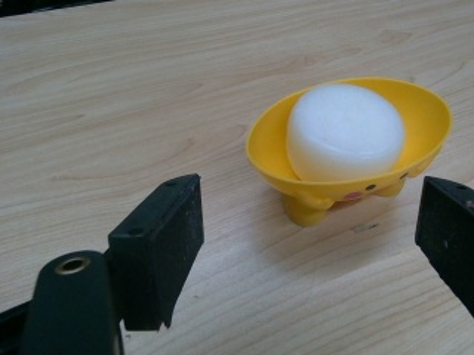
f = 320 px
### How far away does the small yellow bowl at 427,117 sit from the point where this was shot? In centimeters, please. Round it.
About 20 centimeters from the camera.

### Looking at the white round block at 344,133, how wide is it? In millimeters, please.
Approximately 63 millimeters.

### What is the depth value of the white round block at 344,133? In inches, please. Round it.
It's roughly 7 inches from the lens.

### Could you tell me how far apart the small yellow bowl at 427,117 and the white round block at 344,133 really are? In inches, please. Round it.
Approximately 3 inches.

